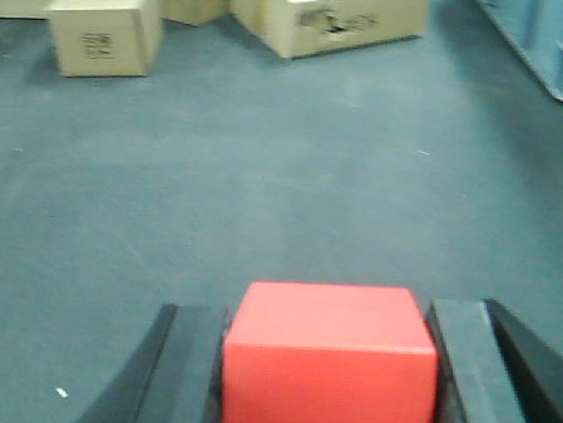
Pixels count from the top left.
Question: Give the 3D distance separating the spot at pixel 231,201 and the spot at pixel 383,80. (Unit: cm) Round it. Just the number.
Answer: 33

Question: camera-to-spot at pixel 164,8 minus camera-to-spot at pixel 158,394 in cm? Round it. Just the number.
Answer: 95

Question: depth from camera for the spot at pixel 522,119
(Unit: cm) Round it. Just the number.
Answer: 73

